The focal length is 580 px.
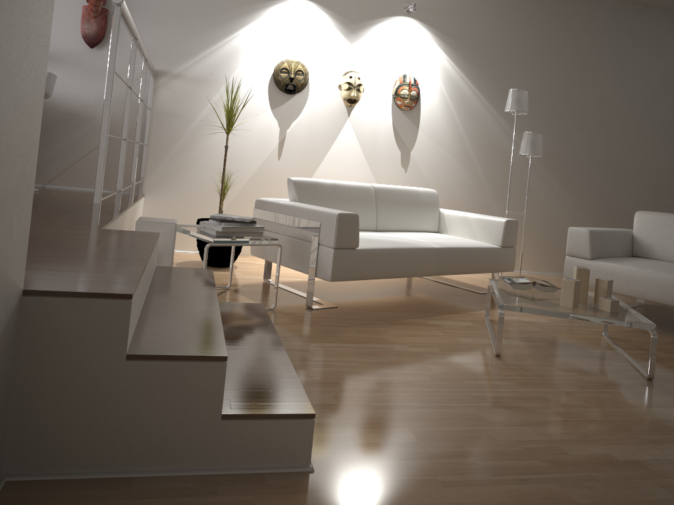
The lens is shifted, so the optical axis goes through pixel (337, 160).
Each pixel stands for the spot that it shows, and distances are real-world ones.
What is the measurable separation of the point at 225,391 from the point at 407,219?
2.93 meters

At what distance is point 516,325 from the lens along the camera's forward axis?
3431 mm

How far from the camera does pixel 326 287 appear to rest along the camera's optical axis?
399 cm

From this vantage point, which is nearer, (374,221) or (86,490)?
(86,490)

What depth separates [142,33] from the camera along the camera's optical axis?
4.77m

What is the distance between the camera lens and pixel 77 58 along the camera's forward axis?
15.2 ft

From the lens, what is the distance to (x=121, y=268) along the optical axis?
5.70 ft

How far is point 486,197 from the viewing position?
5532mm

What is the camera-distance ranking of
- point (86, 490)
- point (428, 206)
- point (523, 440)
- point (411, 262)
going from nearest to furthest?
point (86, 490) → point (523, 440) → point (411, 262) → point (428, 206)

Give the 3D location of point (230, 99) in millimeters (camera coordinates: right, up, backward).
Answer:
(-917, 522, -4944)

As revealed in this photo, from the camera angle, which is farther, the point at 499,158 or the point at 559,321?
the point at 499,158

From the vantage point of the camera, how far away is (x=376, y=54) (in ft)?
17.2

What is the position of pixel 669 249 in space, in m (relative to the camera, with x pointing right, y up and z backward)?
(2.38, -0.64, -4.12)

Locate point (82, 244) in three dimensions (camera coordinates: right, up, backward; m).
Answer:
(-0.93, -0.31, -2.10)

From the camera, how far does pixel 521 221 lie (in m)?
5.62

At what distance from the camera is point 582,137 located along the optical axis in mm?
5785

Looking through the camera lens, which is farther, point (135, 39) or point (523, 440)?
point (135, 39)

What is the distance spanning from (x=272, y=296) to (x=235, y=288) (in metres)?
0.27

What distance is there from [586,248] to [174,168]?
10.7 feet

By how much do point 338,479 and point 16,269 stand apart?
965 mm

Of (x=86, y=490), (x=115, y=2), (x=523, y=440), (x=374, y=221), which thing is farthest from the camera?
(x=374, y=221)

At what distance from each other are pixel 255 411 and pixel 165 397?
9.4 inches

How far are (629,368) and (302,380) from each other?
5.43ft
